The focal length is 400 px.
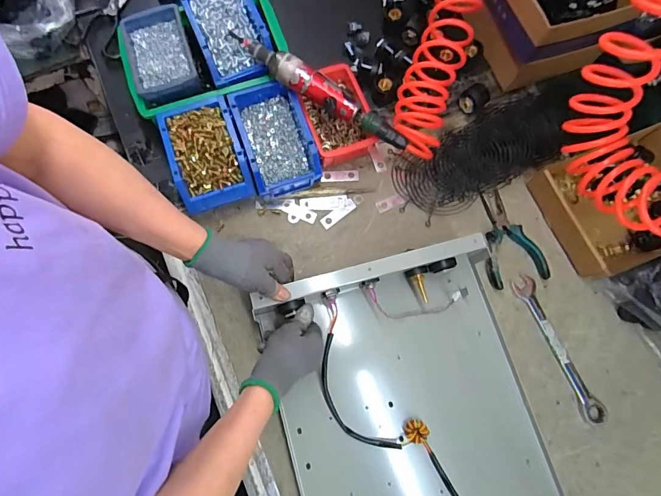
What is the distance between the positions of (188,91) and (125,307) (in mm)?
404

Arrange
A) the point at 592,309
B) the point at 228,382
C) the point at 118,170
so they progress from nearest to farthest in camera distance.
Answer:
1. the point at 118,170
2. the point at 228,382
3. the point at 592,309

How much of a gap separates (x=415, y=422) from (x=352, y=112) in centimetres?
43.8

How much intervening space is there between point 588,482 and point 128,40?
92.1cm

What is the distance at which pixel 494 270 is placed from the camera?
613mm

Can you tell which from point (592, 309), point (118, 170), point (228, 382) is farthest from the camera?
point (592, 309)

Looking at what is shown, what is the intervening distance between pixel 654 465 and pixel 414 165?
52.9 cm

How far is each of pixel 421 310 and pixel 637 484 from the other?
1.185 feet

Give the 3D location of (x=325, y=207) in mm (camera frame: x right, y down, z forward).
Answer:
(-10, -65, 639)

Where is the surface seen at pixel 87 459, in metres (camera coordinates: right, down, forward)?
(-0.145, 0.126, 0.230)

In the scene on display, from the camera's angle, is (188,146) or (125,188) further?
(188,146)

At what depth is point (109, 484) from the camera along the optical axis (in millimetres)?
248

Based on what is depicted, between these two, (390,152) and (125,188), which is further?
(390,152)

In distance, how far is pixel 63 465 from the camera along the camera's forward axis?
0.213m

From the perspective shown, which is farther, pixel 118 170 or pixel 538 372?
pixel 538 372

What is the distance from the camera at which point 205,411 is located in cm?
46.2

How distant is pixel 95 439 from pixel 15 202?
153mm

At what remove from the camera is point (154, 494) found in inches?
13.85

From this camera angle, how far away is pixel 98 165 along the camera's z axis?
1.206ft

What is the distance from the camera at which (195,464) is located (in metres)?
0.377

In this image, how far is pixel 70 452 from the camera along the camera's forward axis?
0.218 m

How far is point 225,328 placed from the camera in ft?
1.924

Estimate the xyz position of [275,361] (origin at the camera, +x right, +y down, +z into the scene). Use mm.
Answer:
(-66, 135, 475)
